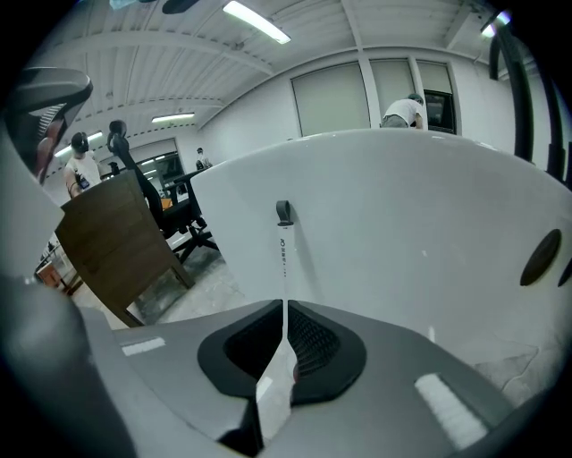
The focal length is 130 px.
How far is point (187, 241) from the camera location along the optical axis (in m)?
0.93

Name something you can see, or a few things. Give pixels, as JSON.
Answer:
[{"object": "bathtub", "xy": [419, 215]}, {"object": "brown wooden panel", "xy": [115, 241]}]

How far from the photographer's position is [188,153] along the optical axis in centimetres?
367.5

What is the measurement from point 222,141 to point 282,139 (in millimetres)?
2327

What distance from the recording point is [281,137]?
2.89 metres

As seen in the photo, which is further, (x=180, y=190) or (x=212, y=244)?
(x=180, y=190)

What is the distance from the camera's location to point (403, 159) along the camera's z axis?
0.10 m

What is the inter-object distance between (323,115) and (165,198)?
5.18 meters

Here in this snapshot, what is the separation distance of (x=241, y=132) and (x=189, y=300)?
13.973 feet

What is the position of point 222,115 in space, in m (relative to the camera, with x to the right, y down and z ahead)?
(-2.023, -3.601, 3.228)

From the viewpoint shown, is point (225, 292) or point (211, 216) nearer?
point (211, 216)

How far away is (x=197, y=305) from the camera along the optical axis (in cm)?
57.2

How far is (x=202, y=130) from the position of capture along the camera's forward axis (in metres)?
3.85

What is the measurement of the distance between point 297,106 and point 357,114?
1.33 metres

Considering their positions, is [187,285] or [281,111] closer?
[187,285]

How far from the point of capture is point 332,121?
2250mm

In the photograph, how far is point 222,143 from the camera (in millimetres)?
3788

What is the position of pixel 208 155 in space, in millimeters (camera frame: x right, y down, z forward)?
(-2987, -2887, 4352)
